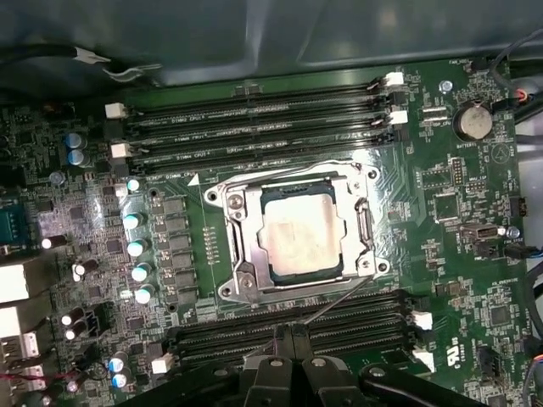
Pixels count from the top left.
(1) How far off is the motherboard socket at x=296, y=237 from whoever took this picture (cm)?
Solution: Roughly 19.1 cm from the viewpoint.
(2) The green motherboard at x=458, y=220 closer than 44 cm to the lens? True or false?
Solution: True.
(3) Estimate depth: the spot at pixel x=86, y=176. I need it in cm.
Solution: Somewhere near 18.5 cm.
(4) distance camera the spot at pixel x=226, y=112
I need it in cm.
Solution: About 19.0 cm.
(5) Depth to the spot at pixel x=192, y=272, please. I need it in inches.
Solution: Its depth is about 7.5 in.
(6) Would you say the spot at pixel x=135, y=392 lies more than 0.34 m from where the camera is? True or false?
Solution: False.
